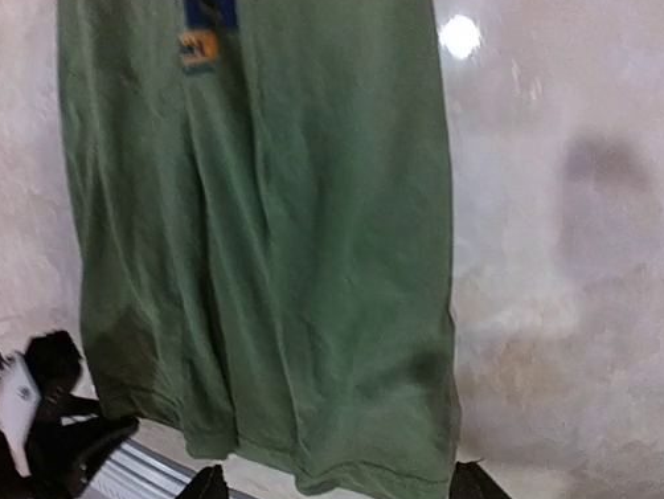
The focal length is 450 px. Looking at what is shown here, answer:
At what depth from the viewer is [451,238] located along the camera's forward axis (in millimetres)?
184

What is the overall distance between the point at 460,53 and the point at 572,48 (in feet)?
0.146

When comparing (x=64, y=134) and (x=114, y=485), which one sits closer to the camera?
(x=64, y=134)

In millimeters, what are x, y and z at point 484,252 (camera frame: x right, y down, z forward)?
(64, 1, 182)

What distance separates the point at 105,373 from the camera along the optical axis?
29.8 cm

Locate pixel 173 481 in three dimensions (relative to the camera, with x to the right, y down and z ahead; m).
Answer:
(-0.139, 0.202, 0.344)

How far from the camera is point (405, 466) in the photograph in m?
0.218

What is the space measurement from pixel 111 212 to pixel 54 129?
4.01 inches

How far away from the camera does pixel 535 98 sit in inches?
6.12

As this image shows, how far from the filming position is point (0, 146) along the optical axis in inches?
12.46

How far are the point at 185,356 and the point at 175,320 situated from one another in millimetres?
23

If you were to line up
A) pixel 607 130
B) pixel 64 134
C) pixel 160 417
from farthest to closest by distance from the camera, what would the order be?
1. pixel 160 417
2. pixel 64 134
3. pixel 607 130

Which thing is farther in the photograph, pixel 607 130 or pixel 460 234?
pixel 460 234

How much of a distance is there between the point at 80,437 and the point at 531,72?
331 mm

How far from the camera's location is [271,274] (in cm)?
21.3

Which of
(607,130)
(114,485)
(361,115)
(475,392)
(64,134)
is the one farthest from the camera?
(114,485)

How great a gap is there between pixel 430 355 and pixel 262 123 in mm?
131

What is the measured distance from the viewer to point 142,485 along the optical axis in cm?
37.5

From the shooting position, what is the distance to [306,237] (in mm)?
205

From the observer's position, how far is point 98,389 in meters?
0.296

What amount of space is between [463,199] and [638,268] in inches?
3.16

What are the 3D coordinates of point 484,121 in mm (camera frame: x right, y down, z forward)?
(60, -51, 167)

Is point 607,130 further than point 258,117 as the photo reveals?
No
